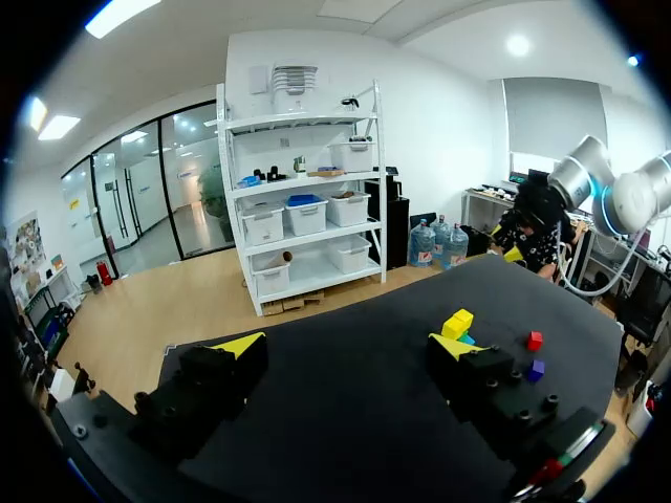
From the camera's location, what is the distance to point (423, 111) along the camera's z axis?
1.914 meters

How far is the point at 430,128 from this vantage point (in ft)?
6.618

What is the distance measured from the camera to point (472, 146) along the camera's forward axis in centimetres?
226.1

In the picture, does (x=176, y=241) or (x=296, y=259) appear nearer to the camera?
(x=296, y=259)

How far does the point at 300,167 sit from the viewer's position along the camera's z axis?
4.744 ft

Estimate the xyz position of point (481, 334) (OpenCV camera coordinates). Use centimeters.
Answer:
(31.1, 18.0, 41.2)

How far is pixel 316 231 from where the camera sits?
1.568 meters

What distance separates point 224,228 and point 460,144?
3.259 meters

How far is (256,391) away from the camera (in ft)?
1.071

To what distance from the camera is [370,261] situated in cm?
199.6

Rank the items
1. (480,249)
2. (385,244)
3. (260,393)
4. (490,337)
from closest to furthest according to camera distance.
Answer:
(260,393)
(490,337)
(385,244)
(480,249)

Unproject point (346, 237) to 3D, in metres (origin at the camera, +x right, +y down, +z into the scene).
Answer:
(0.007, -0.159, 1.866)

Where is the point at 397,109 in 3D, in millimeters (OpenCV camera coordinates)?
(528, -1483, 1832)

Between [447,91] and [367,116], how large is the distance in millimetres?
1510

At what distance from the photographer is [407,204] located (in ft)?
6.315

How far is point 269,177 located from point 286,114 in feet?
1.606

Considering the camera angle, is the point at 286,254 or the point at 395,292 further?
the point at 286,254

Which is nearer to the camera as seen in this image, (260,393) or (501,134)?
(260,393)

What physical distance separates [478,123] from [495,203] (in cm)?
116.7

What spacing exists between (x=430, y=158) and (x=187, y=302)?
295.2 cm

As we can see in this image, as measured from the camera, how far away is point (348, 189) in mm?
1990

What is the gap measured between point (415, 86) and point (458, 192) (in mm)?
1397

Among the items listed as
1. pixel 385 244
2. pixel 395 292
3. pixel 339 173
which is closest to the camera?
pixel 395 292
